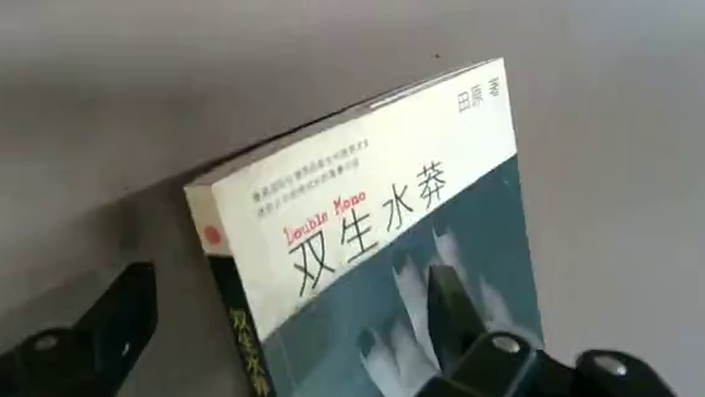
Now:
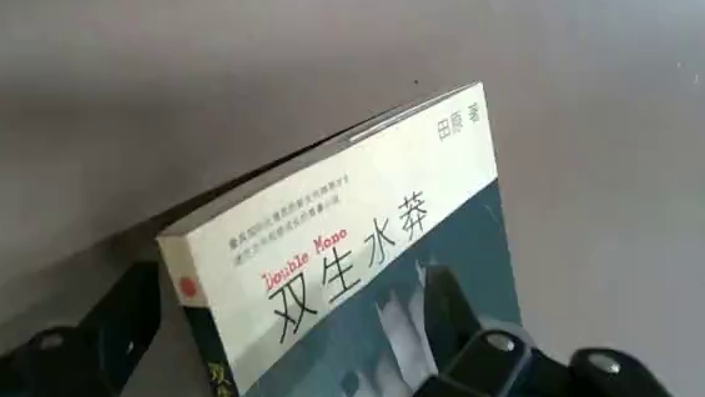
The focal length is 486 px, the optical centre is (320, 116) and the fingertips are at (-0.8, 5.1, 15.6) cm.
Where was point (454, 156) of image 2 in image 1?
[474, 128]
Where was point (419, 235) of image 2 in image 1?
[437, 204]
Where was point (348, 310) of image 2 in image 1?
[365, 271]
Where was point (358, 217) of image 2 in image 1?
[377, 182]
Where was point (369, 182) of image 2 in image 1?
[389, 148]
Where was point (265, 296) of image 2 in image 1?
[285, 250]
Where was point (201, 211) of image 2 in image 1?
[224, 167]
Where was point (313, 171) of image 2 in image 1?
[334, 134]
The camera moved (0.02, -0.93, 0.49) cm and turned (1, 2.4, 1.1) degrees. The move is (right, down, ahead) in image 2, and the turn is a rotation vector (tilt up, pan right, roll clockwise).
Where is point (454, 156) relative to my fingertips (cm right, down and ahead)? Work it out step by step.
Same point in image 1: (474, 128)
Lens distortion: small
Without the rotation = (474, 128) rotated by (-1, -2.4, -1.1) degrees = (452, 134)
Shift in y = 134 − 156 = -22 px
Pixels from centre = 134 − 116 = 18 px
Depth = (focal length × move down − pixels from centre × move ahead) / shift = (486 × (-0.93) − 18 × 0.49) / (-22) = (-451.98 − 8.82) / (-22) = -460.8 / (-22) = 20.9 cm
Right of the camera = (x − centre x) × depth / focal length = (454 − 320) × 20.9 / 486 = 5.8 cm
Down from the camera = (y − centre y) × depth / focal length = (156 − 116) × 20.9 / 486 = 1.7 cm
Offset = (right, down, depth) − fingertips = (5.8, 1.7, 20.9) − (-0.8, 5.1, 15.6) = (6.6, -3.4, 5.3) cm
Would the fingertips close on that exact spot? no
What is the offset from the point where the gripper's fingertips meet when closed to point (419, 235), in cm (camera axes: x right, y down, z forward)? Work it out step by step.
Same point in image 1: (437, 204)
Lens distortion: small
Without the rotation = (437, 204) rotated by (-1, -2.4, -1.1) degrees = (418, 210)
Shift in y = 210 − 235 = -25 px
Pixels from centre = 210 − 116 = 94 px
Depth = (focal length × move down − pixels from centre × move ahead) / shift = (486 × (-0.93) − 94 × 0.49) / (-25) = (-451.98 − 46.06) / (-25) = -498.04 / (-25) = 19.9 cm
Right of the camera = (x − centre x) × depth / focal length = (419 − 320) × 19.9 / 486 = 4.1 cm
Down from the camera = (y − centre y) × depth / focal length = (235 − 116) × 19.9 / 486 = 4.9 cm
Offset = (right, down, depth) − fingertips = (4.1, 4.9, 19.9) − (-0.8, 5.1, 15.6) = (4.9, -0.2, 4.3) cm
Would the fingertips close on that exact spot? no
